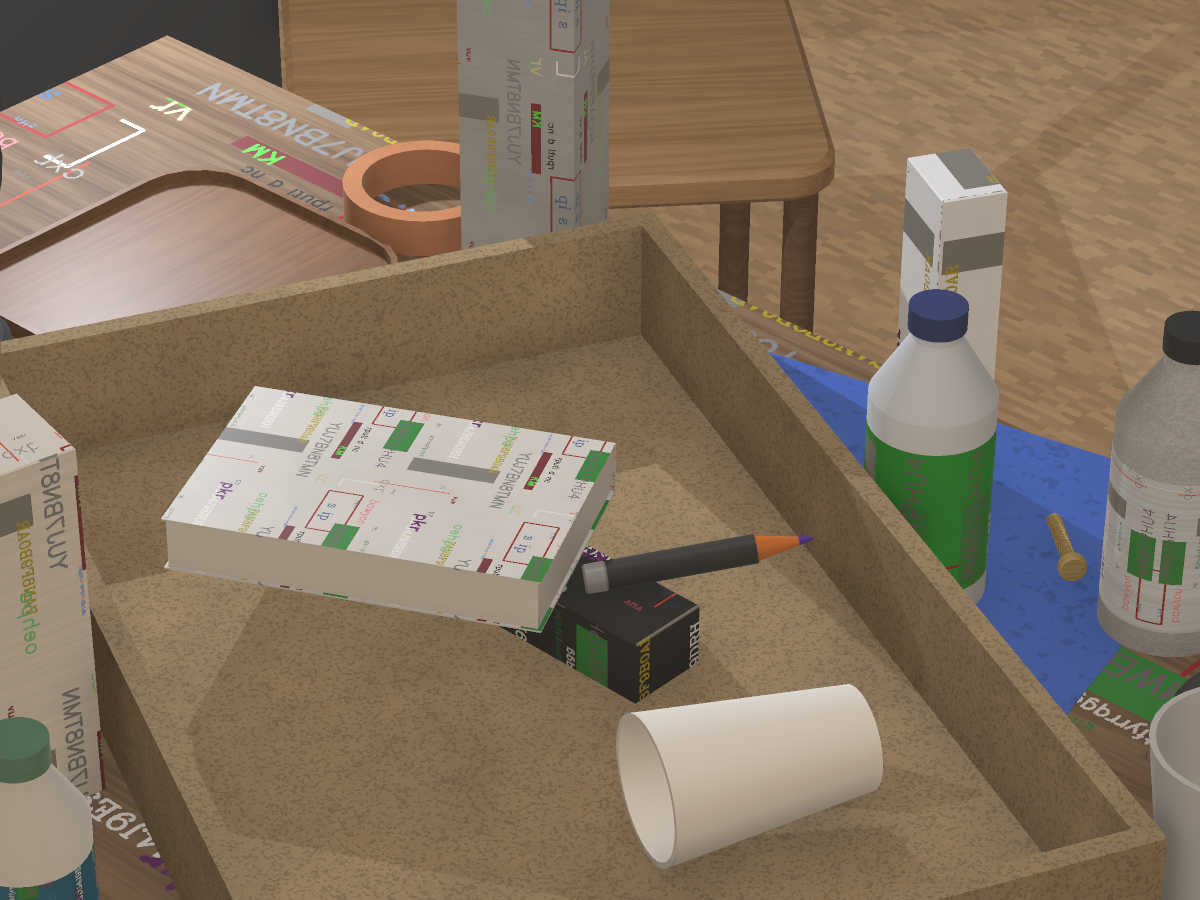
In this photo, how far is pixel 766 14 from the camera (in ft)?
10.69

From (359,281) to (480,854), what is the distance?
41.9 cm

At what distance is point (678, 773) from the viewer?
5.693ft

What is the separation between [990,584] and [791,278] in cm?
113.7

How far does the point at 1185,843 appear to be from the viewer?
1.69 metres

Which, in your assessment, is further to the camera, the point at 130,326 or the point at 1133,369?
the point at 1133,369

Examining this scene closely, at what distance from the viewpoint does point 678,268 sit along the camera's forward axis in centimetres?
209.7

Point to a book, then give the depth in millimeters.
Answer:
(392, 508), 1906 millimeters

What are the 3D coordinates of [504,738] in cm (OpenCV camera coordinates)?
(-4.7, 14.2, 186.1)

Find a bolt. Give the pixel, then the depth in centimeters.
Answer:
(1069, 559), 197.0 centimeters

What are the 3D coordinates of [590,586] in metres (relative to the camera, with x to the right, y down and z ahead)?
(-0.005, 0.068, 1.891)

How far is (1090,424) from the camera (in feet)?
11.69

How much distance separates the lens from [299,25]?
323.7cm

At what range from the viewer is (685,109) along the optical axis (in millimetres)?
3114

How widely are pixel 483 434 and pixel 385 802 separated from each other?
0.23m

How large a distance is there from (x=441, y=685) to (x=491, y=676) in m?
0.03

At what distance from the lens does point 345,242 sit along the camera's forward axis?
7.422 ft

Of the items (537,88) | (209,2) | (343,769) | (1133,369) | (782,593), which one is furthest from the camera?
(1133,369)

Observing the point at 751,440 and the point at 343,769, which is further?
the point at 751,440
